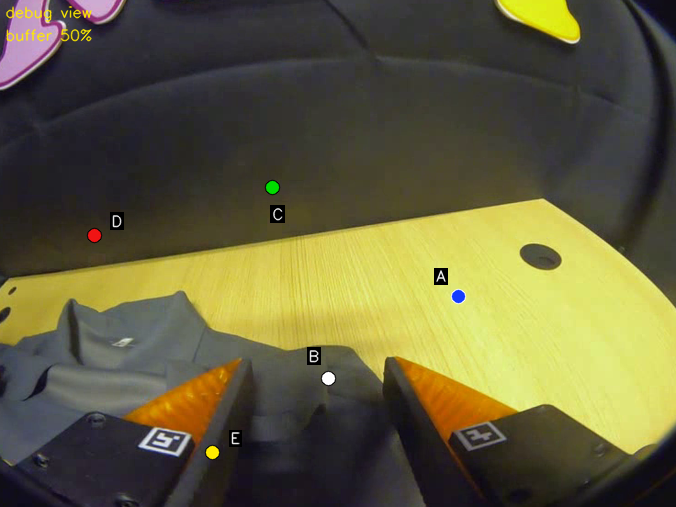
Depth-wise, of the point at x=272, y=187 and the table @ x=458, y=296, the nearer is the table @ x=458, y=296.
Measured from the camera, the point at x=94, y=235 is 0.30 metres away.
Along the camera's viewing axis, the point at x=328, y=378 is 0.19 metres out.
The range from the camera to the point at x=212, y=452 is 0.07 metres.
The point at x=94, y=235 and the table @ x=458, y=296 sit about 0.45 metres from each other.
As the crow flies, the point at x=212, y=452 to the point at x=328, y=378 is 0.13 metres.
